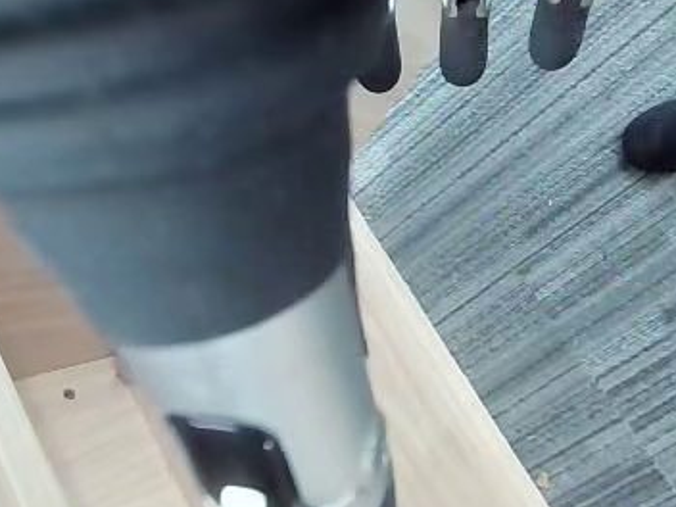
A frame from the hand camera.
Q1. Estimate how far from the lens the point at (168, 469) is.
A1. Roughly 70.6 cm.

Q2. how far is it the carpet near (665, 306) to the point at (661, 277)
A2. Roughly 2.8 cm.

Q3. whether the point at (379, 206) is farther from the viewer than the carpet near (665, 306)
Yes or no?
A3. Yes.

